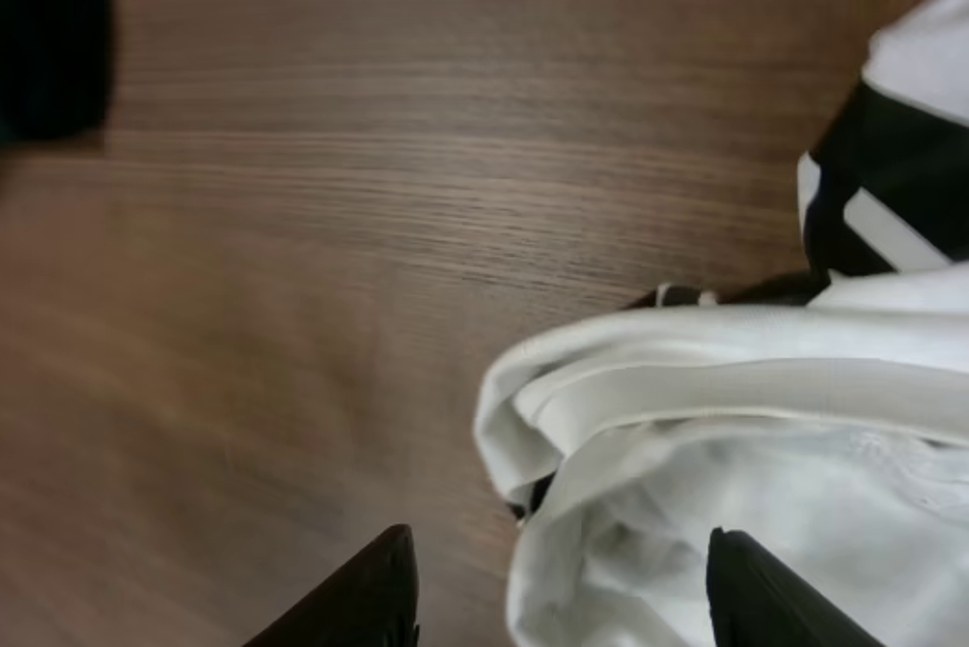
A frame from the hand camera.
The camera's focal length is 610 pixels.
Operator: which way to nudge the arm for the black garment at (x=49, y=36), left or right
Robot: Left for the black garment at (x=49, y=36).
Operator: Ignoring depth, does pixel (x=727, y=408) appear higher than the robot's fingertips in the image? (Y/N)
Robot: Y.
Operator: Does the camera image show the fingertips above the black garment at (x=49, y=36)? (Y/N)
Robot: N.
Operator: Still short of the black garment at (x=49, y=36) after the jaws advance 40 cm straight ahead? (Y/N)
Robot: N
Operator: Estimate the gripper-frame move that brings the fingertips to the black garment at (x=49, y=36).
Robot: Shift 23.3 cm to the left, 8.1 cm up and 22.1 cm forward.
